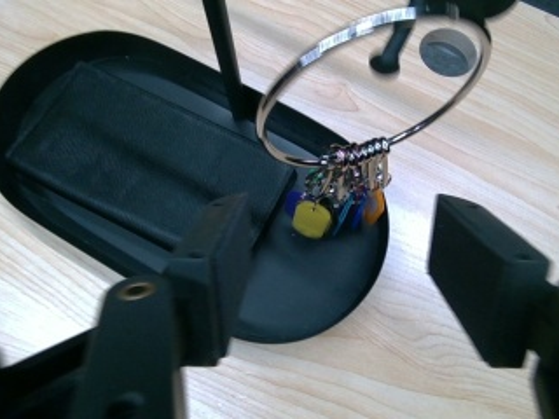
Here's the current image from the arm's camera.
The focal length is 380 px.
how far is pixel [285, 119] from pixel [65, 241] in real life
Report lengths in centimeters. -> Roughly 18.3 centimeters.
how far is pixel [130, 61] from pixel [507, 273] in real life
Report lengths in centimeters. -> Roughly 32.8 centimeters.
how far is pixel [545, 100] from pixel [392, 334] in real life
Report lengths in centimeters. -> Roughly 23.5 centimeters.
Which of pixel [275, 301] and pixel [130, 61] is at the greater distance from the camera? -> Pixel [130, 61] sits farther back.
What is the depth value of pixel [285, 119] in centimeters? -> I'd say 28.8 centimeters.
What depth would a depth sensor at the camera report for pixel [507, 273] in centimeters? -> About 7.0 centimeters from the camera.
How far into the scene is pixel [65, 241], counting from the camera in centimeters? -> Its depth is about 28.5 centimeters.
